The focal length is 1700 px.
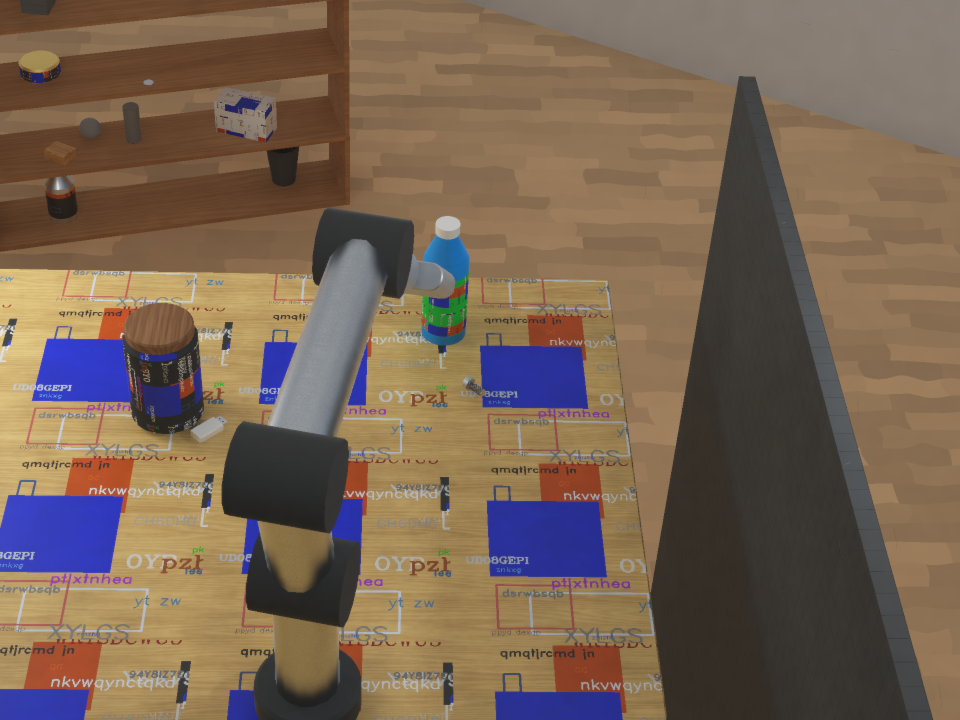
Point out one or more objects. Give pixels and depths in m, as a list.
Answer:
- jar [163, 368]: 1.943 m

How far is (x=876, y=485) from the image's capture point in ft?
10.996

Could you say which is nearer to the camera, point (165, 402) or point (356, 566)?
point (356, 566)

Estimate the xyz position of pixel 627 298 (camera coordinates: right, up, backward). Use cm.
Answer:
(32.5, 13.6, -375.2)

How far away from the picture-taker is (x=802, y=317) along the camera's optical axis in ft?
5.720

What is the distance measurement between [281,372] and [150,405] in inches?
7.54

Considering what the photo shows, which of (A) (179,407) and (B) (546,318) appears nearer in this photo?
(A) (179,407)

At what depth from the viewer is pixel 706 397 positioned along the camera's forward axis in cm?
226.7

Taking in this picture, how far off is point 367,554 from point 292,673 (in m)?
0.256

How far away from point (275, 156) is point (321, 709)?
2397 mm

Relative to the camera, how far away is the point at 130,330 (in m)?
1.943

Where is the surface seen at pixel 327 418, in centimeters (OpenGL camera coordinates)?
(-13.5, -5.2, -150.1)

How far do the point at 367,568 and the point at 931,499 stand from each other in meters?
1.769

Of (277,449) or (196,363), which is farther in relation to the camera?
(196,363)

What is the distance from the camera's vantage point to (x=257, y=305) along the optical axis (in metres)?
2.204

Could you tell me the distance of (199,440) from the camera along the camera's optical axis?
2.008 m

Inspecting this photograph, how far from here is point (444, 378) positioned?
2.116 meters

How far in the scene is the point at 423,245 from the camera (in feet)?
12.667
